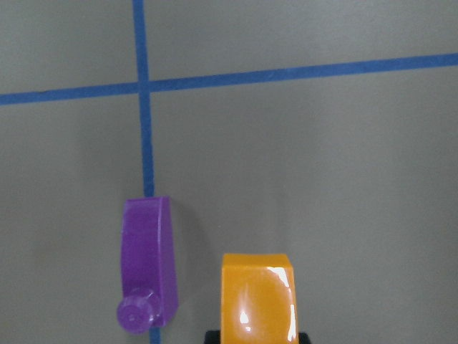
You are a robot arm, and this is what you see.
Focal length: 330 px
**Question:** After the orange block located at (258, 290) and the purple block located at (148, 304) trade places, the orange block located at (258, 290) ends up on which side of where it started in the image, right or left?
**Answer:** left

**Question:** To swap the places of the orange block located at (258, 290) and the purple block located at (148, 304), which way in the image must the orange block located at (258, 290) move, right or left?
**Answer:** left

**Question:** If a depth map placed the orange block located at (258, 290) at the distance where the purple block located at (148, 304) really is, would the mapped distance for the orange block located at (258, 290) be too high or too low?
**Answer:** too high

